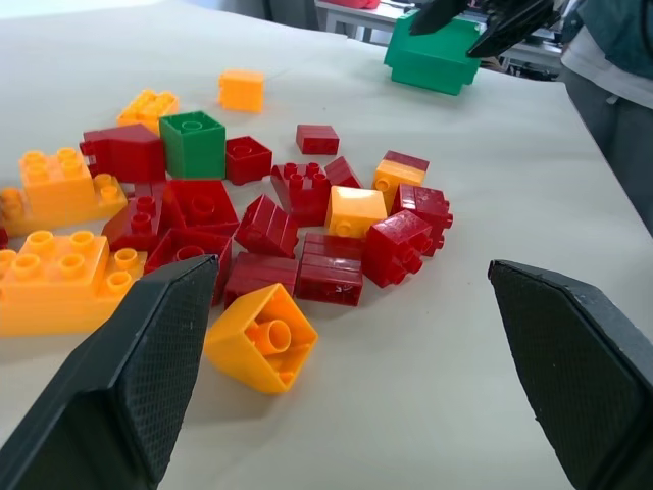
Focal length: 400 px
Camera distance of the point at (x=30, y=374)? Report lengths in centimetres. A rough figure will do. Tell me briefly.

The point at (x=30, y=374) appears at a camera distance of 15 cm.

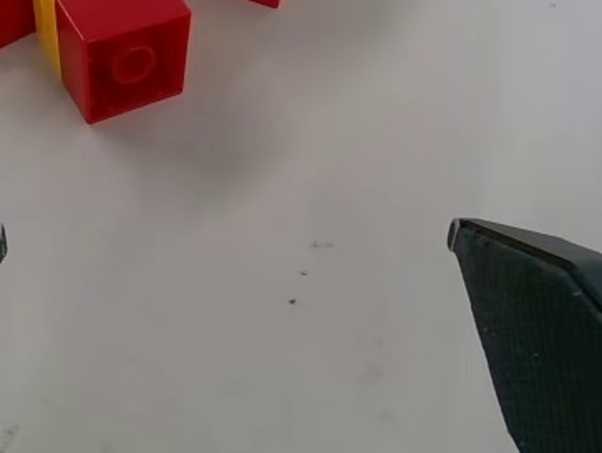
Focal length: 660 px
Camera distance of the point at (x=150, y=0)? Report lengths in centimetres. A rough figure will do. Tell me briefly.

The point at (x=150, y=0) appears at a camera distance of 17 cm.

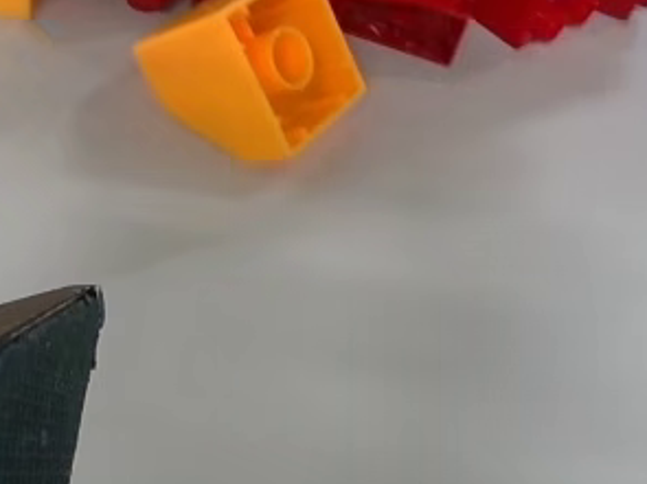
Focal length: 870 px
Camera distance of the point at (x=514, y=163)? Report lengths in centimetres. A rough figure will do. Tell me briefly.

The point at (x=514, y=163) appears at a camera distance of 20 cm.

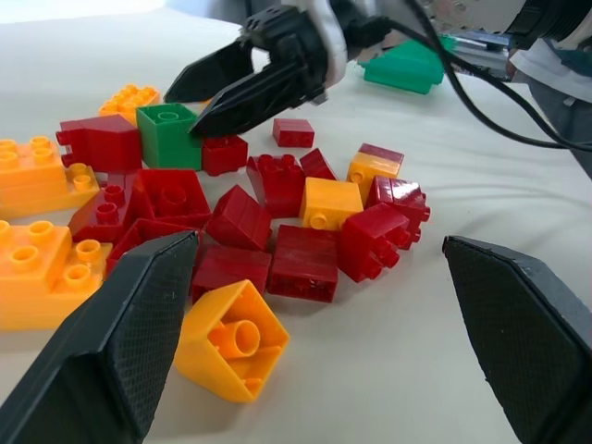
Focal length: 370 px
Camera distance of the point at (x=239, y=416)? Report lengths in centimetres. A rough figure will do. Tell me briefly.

The point at (x=239, y=416) appears at a camera distance of 13 cm.

